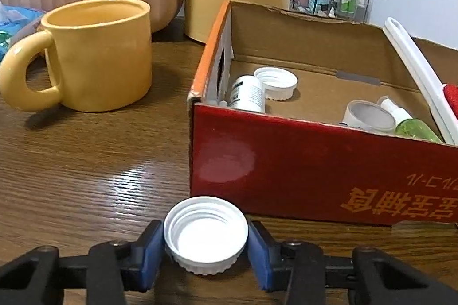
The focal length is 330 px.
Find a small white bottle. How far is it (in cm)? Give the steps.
Pixel: (248, 94)
Endpoints: (231, 90), (264, 95)
Size in the image = √((264 − 231)² + (95 − 90)²) = 33 px
Actual size ≈ 2.6 cm
Depth = focal length × actual size ÷ size in the image = 330 × 2.6 ÷ 33 = 26.0 cm
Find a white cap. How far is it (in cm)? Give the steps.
Pixel: (205, 236)
Endpoints: (206, 196), (206, 275)
Size in the image = 275 − 196 = 79 px
Actual size ≈ 3.8 cm
Depth = focal length × actual size ÷ size in the image = 330 × 3.8 ÷ 79 = 15.9 cm
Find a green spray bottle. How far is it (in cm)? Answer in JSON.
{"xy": [412, 122], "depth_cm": 23.3}
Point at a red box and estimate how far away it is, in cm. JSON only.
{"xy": [341, 180], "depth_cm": 16.2}
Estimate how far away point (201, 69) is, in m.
0.175
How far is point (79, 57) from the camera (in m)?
0.234
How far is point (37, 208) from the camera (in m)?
0.182
